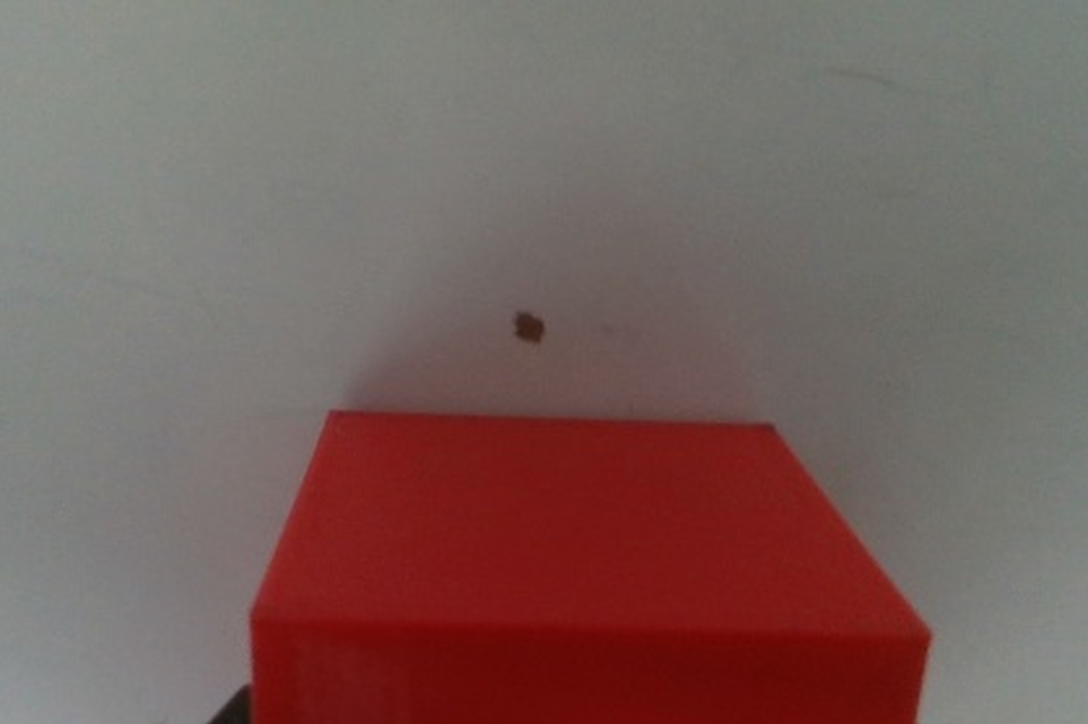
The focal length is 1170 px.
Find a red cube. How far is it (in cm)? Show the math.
Location: (585, 678)
Endpoints: (253, 673), (923, 673)
Size in the image = 923 - 253 = 670 px
Real size ≈ 4.8 cm
Distance from the camera = focal length * real size / size in the image = 1170 * 4.8 / 670 = 8.4 cm
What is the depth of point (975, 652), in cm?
14.0
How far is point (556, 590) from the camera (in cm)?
8.5
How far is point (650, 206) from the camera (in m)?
0.122
